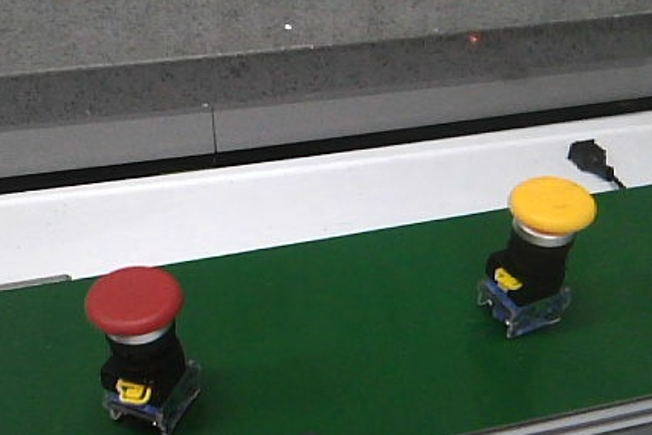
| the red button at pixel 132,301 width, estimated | 3.8 cm |
